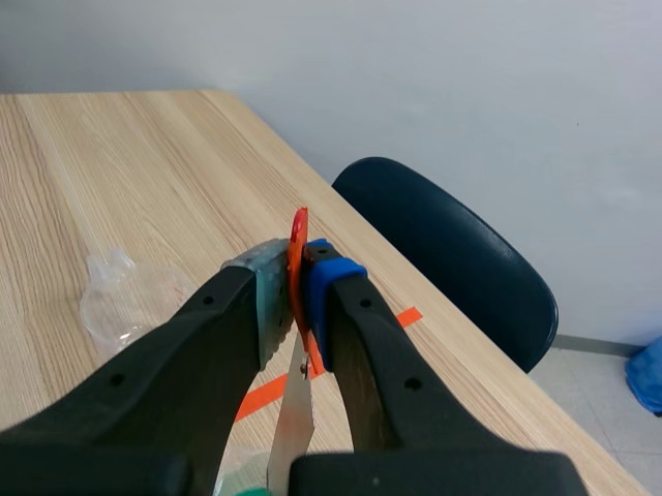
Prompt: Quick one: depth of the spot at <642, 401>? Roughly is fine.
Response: 1.54 meters

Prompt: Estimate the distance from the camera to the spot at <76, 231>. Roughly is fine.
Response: 0.50 meters

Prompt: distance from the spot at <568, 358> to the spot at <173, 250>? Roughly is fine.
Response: 1.65 meters

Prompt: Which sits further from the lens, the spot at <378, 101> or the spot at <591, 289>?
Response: the spot at <591, 289>

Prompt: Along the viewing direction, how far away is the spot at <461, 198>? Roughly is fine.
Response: 1.12 meters

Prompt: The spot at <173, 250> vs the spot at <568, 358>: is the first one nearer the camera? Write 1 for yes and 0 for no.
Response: 1

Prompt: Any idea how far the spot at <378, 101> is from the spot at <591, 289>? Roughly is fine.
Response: 1.05 meters

